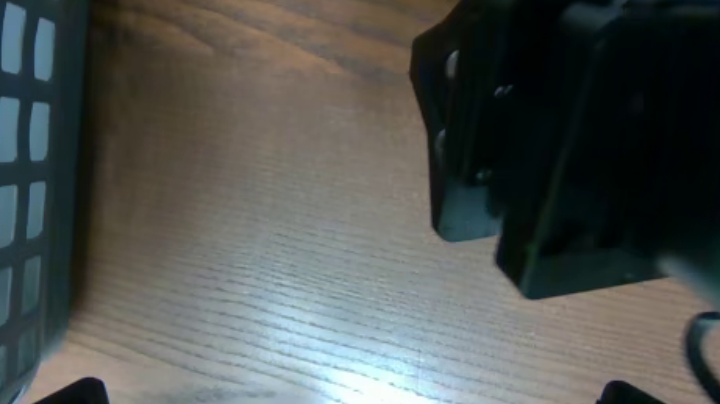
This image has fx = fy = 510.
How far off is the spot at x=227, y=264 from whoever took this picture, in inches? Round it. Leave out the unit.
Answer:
11
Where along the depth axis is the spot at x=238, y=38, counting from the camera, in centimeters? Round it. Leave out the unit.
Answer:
27
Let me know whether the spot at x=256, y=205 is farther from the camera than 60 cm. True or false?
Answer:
false
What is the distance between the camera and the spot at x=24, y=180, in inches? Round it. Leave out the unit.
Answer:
9
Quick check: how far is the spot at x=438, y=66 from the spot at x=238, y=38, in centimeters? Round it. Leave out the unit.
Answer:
15
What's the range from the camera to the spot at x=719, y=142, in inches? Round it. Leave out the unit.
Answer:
4
